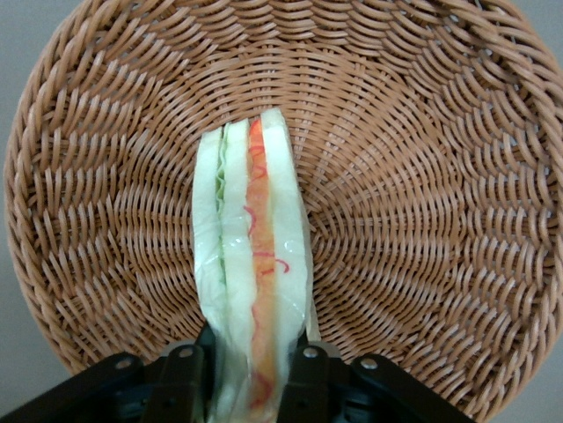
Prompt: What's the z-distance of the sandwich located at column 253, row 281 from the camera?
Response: The image puts the sandwich located at column 253, row 281 at a depth of 13.5 cm.

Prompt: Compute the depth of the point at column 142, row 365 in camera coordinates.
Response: The point at column 142, row 365 has a depth from the camera of 11.4 cm.

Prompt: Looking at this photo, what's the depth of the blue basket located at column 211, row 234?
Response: I'd need a view that shows the blue basket, and this one doesn't.

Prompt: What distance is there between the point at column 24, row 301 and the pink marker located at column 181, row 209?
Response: I'd need a view that shows the pink marker, and this one doesn't.

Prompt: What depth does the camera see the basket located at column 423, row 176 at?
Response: The camera sees the basket located at column 423, row 176 at a depth of 19.6 cm.

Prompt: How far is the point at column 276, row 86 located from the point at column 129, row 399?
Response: The point at column 276, row 86 and the point at column 129, row 399 sit about 16.3 cm from each other.

